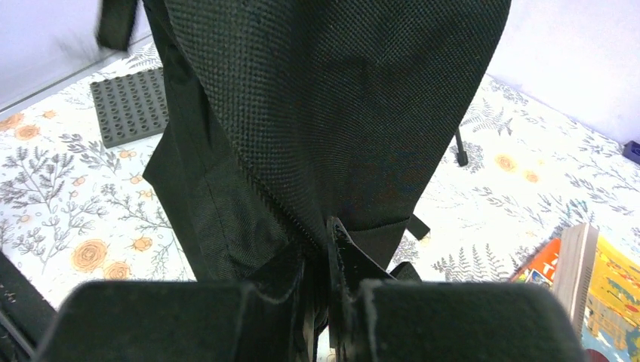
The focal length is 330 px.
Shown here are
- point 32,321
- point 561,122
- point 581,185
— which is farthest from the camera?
point 561,122

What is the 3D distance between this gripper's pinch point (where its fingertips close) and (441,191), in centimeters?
35.5

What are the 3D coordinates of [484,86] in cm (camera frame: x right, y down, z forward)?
(29.5, -18.1, 59.4)

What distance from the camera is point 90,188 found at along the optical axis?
410 mm

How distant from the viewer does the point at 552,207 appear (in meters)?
0.467

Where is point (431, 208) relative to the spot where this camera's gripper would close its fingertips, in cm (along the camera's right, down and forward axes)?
(14.8, 1.4, 29.6)

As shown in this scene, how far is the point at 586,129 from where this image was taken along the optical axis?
56.2 centimetres

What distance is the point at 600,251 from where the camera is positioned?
35.8 cm

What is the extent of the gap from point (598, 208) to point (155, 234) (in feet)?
2.008

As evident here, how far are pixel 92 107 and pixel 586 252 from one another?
0.678 m

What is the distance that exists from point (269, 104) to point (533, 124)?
2.008 ft

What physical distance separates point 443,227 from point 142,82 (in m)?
0.490

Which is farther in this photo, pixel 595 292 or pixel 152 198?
pixel 152 198

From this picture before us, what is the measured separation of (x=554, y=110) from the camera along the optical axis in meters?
0.579

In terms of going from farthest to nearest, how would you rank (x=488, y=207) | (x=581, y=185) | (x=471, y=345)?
(x=581, y=185) → (x=488, y=207) → (x=471, y=345)

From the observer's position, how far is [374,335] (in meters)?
0.030

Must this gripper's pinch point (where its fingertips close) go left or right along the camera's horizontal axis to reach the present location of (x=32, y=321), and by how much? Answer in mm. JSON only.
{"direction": "left", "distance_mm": 297}

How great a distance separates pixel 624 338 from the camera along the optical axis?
0.324 m

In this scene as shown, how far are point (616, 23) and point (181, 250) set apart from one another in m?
0.659

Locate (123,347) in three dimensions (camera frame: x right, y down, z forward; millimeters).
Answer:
(-18, 15, 30)

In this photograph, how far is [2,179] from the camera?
1.327 ft

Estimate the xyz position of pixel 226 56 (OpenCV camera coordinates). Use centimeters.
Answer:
(-2.1, -2.8, 7.0)

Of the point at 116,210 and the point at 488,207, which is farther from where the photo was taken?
the point at 488,207

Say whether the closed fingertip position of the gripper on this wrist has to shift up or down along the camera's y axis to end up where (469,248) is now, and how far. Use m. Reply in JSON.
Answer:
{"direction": "down", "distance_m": 0.064}

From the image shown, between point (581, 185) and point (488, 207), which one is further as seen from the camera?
point (581, 185)

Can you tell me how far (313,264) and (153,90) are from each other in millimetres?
507

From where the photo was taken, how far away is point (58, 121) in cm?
45.9
